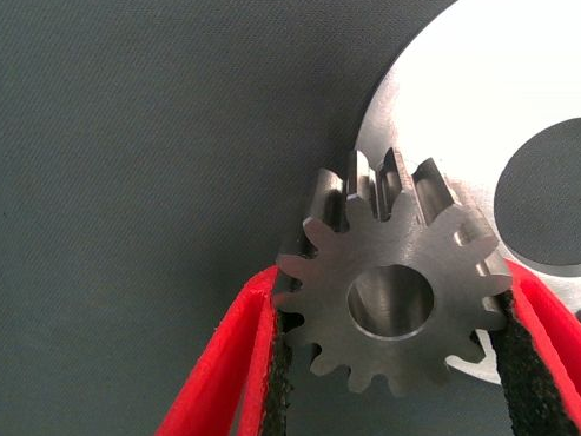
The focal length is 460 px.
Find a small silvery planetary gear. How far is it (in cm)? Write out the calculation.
Position in the image: (420, 298)
Endpoints: (348, 379), (444, 180)
Size in pixels = √((444 − 348)² + (379 − 180)²) = 221 px
Actual size ≈ 4.1 cm
Depth = focal length × actual size ÷ size in pixels = 460 × 4.1 ÷ 221 = 8.5 cm
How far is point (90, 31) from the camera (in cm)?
13.4
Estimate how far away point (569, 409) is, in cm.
6.1
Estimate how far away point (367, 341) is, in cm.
8.1
